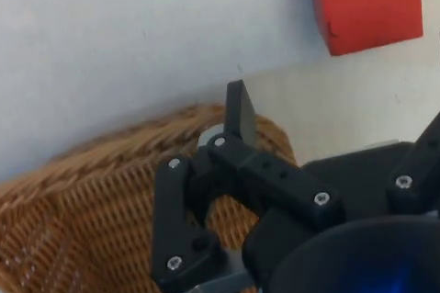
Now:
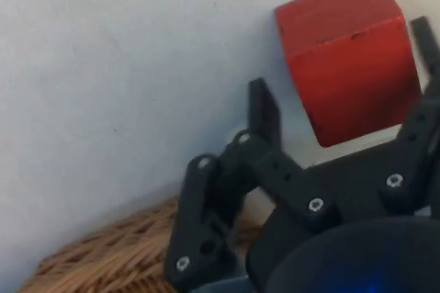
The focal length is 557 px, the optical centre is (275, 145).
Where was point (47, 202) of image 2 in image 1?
[68, 98]
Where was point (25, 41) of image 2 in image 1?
out of view
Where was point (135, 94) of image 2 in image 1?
[168, 0]
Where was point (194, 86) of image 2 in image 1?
[220, 1]
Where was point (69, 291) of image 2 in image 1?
[92, 163]
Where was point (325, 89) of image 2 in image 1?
out of view
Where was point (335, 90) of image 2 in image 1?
[352, 1]
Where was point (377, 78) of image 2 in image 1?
out of view
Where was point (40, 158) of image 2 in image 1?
[71, 52]
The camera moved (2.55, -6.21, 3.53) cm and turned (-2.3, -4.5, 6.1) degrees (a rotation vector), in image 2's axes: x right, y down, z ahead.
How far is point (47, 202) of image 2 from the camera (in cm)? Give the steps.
Match in image 1: (68, 98)
Lens distortion: small
Corrected for the turn = (68, 98) rotated by (2.3, 4.5, -6.1) degrees = (111, 96)
Disparity in y = 96 − 202 = -106 px
Pixels from centre = 96 − 145 = -49 px
Depth = (focal length × move down − pixels from centre × move ahead) ÷ disparity = (557 × (-6.21) − (-49) × 3.53) ÷ (-106) = (-3458.97 − (-172.97)) ÷ (-106) = -3286 ÷ (-106) = 31.0 cm
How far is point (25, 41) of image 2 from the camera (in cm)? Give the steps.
Match in image 1: out of view, so can't triangulate
Depth ≈ 25.9 cm
